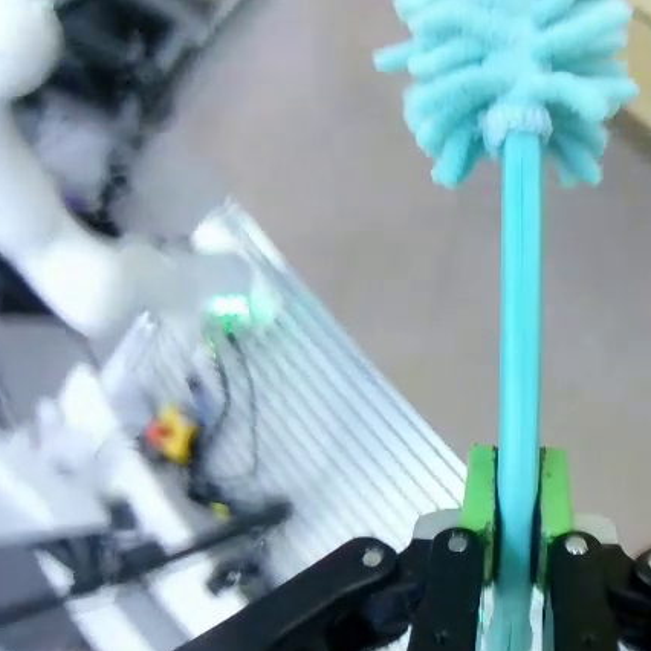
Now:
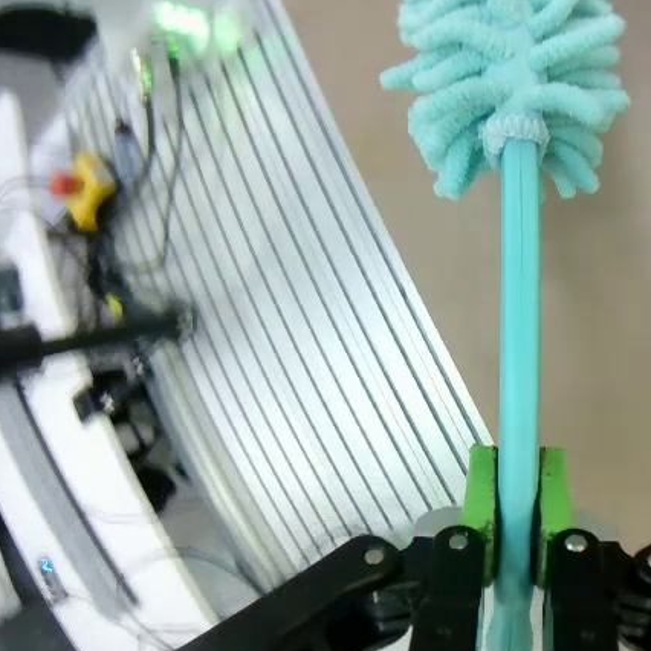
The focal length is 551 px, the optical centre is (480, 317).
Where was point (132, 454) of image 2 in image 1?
hidden
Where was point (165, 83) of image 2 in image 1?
[227, 350]
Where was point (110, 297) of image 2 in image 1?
[214, 504]
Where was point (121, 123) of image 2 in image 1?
[191, 380]
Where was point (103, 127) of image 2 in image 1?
[175, 386]
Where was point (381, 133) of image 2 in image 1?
[401, 365]
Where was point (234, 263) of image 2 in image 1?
[313, 463]
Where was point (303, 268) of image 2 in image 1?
[364, 455]
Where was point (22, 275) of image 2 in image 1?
[137, 503]
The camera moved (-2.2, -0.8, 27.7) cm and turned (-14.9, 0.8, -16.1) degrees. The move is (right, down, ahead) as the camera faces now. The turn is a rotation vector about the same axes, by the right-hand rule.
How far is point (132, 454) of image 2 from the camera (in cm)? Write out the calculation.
Match in image 1: hidden, so can't triangulate
Depth by eye ≈ 62.6 cm
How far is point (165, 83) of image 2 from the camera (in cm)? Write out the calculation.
Match in image 1: (227, 350)
Lens distortion: too large to triangulate
Depth by eye ≈ 57.3 cm
